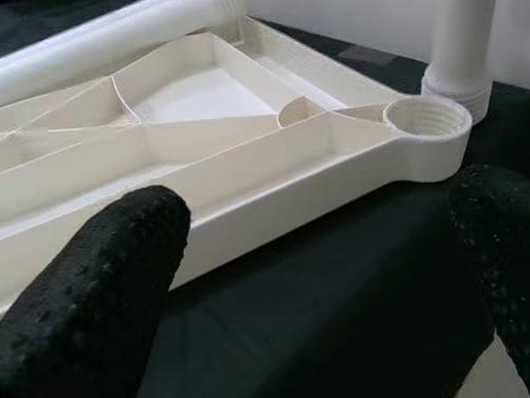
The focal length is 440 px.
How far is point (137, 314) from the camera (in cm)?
7.4
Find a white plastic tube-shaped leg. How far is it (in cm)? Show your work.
Location: (456, 75)
Edges: (436, 22), (490, 30)
Span in pixels = √((490 − 436)² + (30 − 22)²) = 55 px
True span ≈ 4.3 cm
Depth = focal length × true span / span in pixels = 440 × 4.3 / 55 = 34.4 cm
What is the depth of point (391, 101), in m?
0.380
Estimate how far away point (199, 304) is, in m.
0.253
